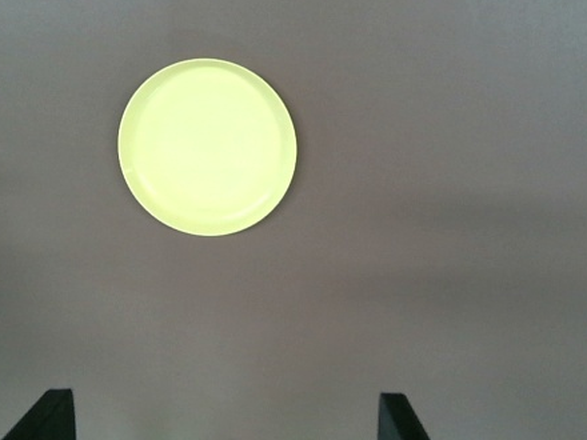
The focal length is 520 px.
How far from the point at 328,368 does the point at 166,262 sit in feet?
0.774

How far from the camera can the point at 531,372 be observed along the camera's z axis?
643mm

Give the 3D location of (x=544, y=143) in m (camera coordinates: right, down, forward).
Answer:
(0.266, -0.081, 0.559)

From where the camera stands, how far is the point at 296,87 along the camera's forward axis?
53.2cm

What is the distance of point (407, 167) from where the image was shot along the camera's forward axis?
22.11 inches

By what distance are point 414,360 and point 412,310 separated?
0.225ft

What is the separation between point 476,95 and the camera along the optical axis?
0.541 metres

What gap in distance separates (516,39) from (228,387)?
19.92 inches

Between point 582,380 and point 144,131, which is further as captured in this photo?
point 582,380

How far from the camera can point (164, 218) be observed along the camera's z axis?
0.556 metres

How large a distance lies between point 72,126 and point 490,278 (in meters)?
0.494

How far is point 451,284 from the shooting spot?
1.985ft

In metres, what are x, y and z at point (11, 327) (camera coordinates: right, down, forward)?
(-0.341, 0.130, 0.603)

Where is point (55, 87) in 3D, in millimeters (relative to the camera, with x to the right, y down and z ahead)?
(-248, -138, 523)

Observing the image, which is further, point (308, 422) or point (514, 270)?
point (308, 422)

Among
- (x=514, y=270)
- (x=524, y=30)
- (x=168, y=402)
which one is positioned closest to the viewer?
(x=524, y=30)

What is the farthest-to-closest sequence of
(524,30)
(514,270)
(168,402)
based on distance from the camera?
(168,402)
(514,270)
(524,30)

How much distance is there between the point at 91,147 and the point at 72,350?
0.253 metres

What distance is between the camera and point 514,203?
57.8 centimetres

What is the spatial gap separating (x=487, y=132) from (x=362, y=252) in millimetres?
185

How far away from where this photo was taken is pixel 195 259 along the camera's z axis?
1.918 ft

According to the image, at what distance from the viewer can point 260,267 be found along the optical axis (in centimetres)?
59.0
